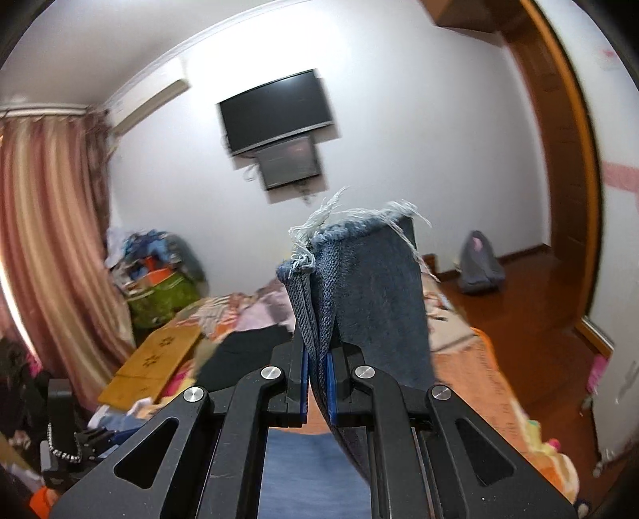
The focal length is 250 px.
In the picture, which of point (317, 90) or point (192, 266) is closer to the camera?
point (317, 90)

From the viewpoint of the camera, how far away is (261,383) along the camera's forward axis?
0.244ft

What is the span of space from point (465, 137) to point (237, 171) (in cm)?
167.0

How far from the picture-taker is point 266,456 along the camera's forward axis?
26.8cm

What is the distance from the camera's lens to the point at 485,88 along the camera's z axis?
3.824 feet

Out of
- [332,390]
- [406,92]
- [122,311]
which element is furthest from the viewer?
[122,311]

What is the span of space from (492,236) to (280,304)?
5.674 feet

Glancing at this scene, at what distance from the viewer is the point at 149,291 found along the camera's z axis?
1.491 meters

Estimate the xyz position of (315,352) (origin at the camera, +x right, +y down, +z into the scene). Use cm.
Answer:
(0.2, 3.5, 9.5)

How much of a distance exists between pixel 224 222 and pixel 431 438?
6.131ft

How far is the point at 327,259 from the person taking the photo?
10.2cm

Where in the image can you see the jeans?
(359,272)

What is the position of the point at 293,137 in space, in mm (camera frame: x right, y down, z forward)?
(-121, -832, 1454)

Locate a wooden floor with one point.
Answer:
[538, 295]

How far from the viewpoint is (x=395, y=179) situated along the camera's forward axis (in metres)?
1.528

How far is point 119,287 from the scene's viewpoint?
1540 millimetres

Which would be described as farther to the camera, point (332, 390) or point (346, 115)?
point (346, 115)

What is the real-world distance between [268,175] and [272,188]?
0.097 meters

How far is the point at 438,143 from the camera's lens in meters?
1.398
